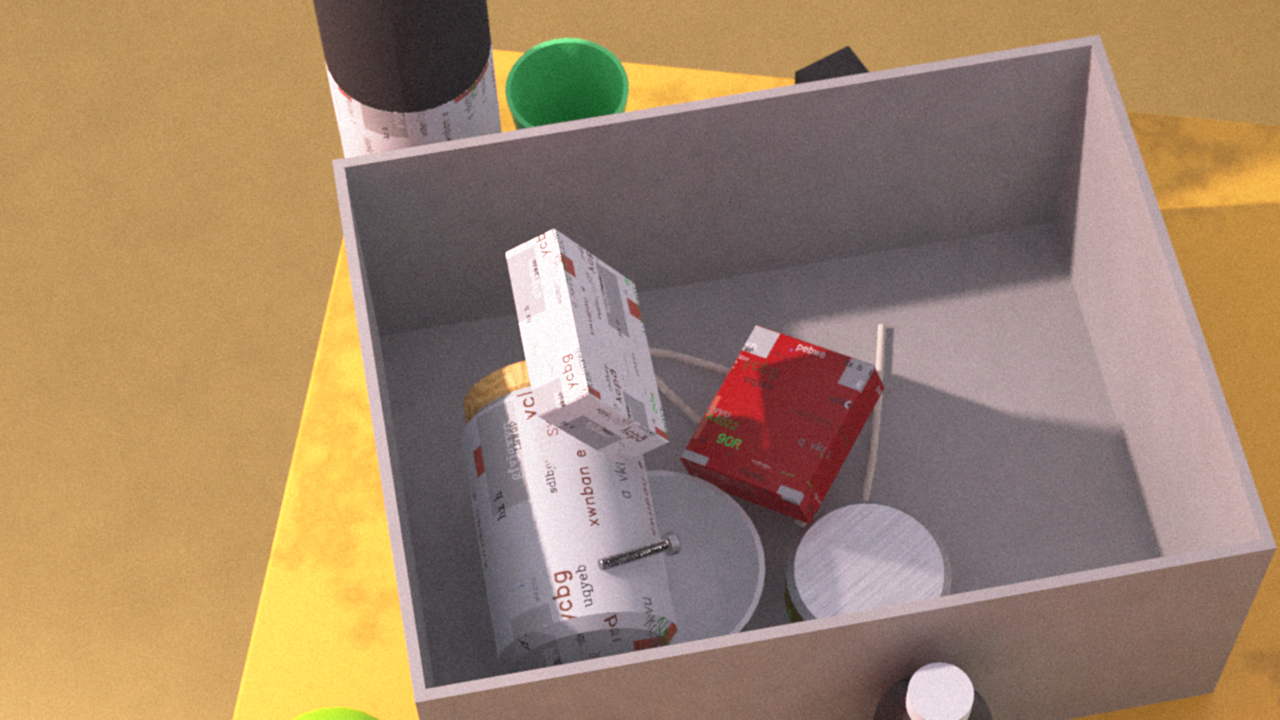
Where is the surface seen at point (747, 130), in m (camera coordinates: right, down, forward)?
(0.056, -0.119, 1.343)

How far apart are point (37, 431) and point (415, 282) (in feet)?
2.748

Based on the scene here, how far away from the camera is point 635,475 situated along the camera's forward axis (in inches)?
50.56

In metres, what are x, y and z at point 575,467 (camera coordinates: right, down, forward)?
(-0.032, 0.053, 1.265)

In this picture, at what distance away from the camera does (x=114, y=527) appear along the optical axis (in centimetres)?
210.3

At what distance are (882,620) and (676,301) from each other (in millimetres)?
332

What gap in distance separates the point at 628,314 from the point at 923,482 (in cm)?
21.2

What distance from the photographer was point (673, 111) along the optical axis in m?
1.319

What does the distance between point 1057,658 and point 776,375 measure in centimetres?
21.9

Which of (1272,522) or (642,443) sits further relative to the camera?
(1272,522)

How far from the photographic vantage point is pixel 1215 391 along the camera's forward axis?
48.45 inches

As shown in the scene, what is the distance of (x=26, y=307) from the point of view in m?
2.211

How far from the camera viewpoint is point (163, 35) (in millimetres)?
2354

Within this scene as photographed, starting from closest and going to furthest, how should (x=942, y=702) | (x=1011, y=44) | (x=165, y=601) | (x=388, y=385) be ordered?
(x=942, y=702), (x=388, y=385), (x=165, y=601), (x=1011, y=44)

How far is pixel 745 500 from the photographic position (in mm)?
1393

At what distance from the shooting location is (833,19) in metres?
2.349

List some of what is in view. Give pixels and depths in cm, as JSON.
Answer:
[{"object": "box", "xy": [783, 423], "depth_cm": 134.9}, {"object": "bolt", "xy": [643, 552], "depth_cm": 124.7}]

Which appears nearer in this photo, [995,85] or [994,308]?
[995,85]
